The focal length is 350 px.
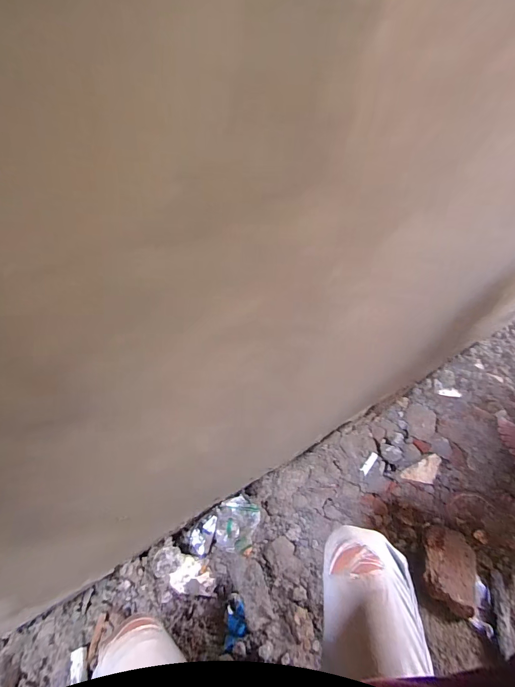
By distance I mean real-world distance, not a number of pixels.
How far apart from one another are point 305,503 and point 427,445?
424mm

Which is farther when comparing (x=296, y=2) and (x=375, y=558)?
(x=375, y=558)

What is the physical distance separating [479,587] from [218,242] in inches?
39.50

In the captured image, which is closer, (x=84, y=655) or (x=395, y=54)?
(x=395, y=54)

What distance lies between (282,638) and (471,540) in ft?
1.719

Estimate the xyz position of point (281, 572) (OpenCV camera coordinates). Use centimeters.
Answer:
(5.7, 53.6, 80.8)

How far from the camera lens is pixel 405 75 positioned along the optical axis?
0.858 feet

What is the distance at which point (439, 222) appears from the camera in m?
0.449

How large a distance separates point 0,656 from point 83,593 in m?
0.162

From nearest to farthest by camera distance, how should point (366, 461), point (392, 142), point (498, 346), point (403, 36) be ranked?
point (403, 36)
point (392, 142)
point (366, 461)
point (498, 346)

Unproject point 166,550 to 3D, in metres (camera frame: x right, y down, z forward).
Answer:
(-0.216, 0.488, 0.815)

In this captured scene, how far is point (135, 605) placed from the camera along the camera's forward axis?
0.780 metres

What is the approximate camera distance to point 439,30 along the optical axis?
0.825 feet

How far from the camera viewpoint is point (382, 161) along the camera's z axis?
0.315 m

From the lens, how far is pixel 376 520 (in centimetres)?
89.0

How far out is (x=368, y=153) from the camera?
0.979 feet

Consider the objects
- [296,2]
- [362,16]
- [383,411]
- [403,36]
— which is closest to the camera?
[296,2]

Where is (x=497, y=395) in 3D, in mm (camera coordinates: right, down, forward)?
(788, 170, 1135)

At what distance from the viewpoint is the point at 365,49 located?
0.226 m

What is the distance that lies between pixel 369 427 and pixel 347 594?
559 millimetres

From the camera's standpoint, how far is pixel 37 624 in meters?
0.739

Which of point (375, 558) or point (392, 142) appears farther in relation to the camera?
point (375, 558)

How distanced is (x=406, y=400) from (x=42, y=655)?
3.649 ft
